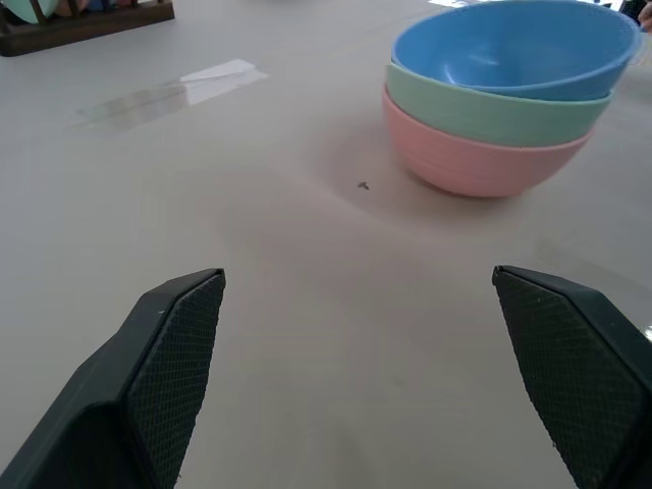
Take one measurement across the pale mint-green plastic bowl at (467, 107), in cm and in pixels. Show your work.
Real size ≈ 10.9 cm
Edge pixels: (390, 96), (592, 125)
Size in the image = √((592 − 390)² + (125 − 96)²) = 204 px
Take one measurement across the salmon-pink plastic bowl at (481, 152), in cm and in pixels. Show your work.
Real size ≈ 9.8 cm
Edge pixels: (391, 132), (557, 170)
Size in the image = √((557 − 391)² + (170 − 132)²) = 170 px
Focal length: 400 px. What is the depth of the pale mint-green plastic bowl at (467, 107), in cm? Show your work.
Distance = focal length × real size ÷ size in the image = 400 × 10.9 ÷ 204 = 21.4 cm
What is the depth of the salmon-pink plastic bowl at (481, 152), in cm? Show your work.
Distance = focal length × real size ÷ size in the image = 400 × 9.8 ÷ 170 = 23.1 cm
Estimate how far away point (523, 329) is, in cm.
8.8
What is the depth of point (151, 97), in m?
0.363
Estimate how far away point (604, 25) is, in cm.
22.3
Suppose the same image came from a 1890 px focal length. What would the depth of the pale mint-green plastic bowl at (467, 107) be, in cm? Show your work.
Distance = focal length × real size ÷ size in the image = 1890 × 10.9 ÷ 204 = 101.0 cm
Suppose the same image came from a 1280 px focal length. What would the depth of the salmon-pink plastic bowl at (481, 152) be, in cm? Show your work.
Distance = focal length × real size ÷ size in the image = 1280 × 9.8 ÷ 170 = 73.8 cm
